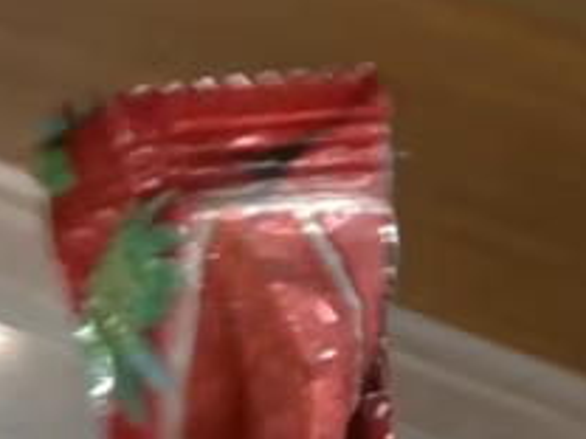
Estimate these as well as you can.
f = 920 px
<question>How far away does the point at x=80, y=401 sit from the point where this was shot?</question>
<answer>~30.1 centimetres</answer>
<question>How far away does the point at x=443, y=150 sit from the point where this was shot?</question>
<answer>~36.8 centimetres</answer>
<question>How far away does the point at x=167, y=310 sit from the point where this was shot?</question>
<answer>~8.4 centimetres</answer>
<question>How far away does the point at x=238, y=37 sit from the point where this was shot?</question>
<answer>~38.3 centimetres</answer>
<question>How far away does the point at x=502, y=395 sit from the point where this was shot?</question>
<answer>~22.1 centimetres</answer>
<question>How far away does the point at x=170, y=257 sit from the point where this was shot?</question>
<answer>~8.5 centimetres</answer>
